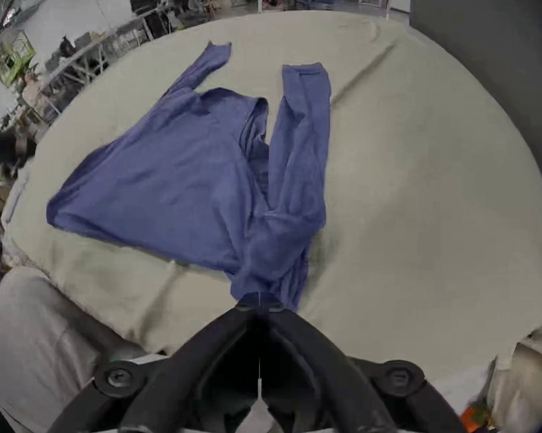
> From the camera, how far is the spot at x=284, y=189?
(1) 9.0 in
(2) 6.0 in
(1)
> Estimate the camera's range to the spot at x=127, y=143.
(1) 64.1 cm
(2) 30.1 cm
(2)
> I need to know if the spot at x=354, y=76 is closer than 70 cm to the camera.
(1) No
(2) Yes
(2)
